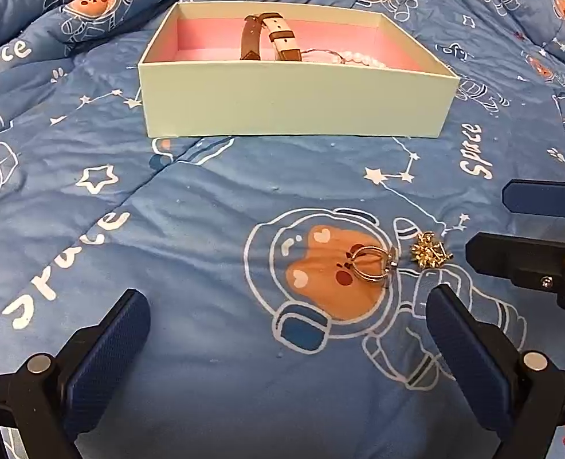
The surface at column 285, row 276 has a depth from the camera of 14.1 centimeters.
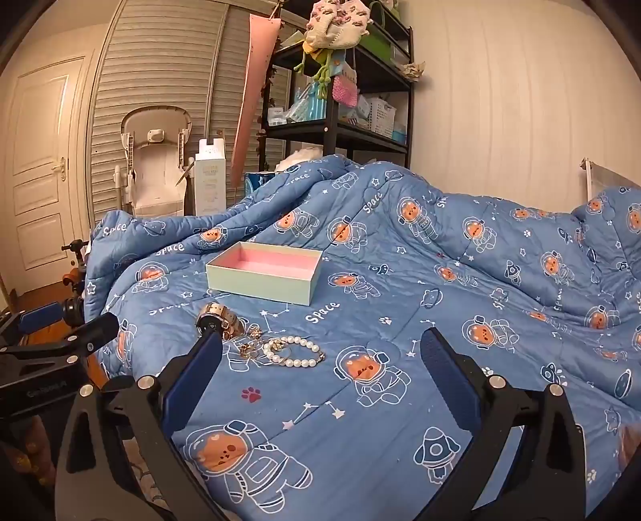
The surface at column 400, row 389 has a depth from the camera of 25.1 centimeters.
